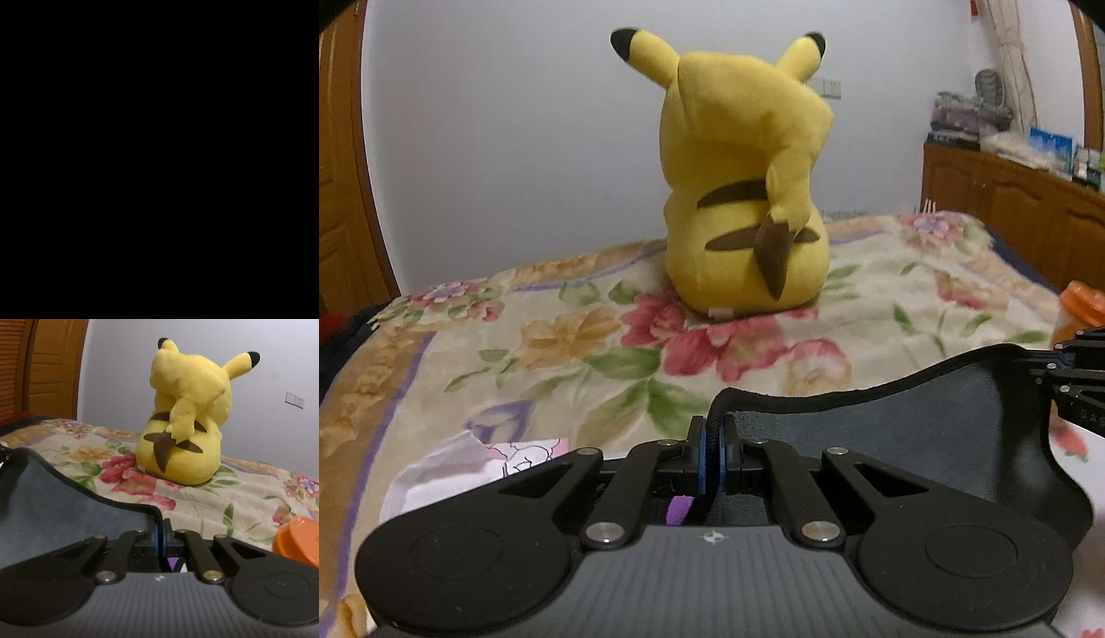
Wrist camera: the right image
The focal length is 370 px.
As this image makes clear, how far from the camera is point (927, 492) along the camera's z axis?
6.7 centimetres

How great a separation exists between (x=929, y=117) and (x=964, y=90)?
35.6cm

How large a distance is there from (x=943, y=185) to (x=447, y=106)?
7.185ft

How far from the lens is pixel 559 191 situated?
1.230m

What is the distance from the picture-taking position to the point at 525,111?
1026 millimetres

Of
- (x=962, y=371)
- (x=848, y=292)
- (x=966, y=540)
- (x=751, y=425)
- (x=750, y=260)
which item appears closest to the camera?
(x=966, y=540)

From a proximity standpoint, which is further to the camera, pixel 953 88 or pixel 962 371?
pixel 953 88

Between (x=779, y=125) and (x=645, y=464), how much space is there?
0.386m

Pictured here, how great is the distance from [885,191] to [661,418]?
1.686 m

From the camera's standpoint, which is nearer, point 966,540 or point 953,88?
point 966,540

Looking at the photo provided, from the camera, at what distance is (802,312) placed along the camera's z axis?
0.470 meters

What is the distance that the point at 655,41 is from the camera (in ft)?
1.361

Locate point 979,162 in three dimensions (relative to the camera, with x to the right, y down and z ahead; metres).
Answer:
(1.127, -0.763, 1.127)

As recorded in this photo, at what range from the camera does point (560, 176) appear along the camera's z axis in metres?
1.202

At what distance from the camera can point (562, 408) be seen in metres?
0.350

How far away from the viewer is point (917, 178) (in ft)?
4.981

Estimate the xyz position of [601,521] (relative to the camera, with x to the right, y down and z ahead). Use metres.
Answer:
(-0.022, 0.035, 0.061)

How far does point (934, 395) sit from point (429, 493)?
31.8cm

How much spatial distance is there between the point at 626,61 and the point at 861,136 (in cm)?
131.2

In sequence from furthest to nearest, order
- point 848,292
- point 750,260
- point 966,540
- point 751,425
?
point 848,292, point 750,260, point 751,425, point 966,540

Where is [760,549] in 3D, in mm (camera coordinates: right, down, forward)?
(8, 36, 55)

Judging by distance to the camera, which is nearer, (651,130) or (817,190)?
(651,130)

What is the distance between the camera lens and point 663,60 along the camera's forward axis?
1.371 ft
